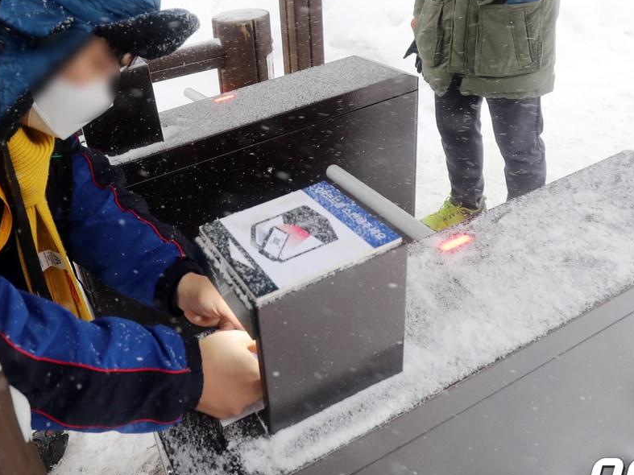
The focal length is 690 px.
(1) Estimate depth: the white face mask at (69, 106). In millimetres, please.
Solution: I'd say 1028 mm.
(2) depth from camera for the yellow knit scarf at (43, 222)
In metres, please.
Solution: About 1.109 m.
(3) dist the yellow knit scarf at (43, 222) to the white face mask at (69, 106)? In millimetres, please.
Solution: It's about 207 mm.
